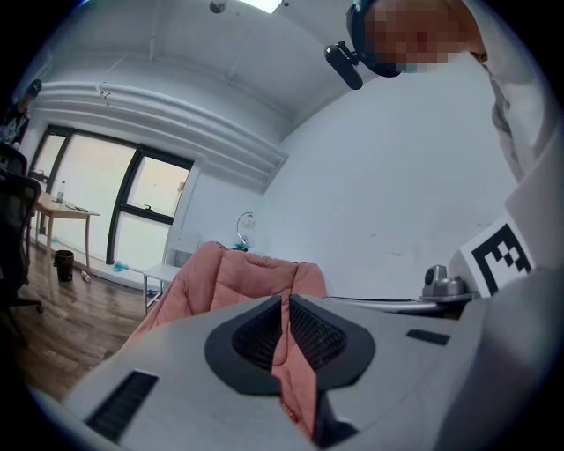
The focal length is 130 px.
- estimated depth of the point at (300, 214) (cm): 109.3
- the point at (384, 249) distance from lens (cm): 52.0
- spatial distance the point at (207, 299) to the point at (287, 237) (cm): 80.6
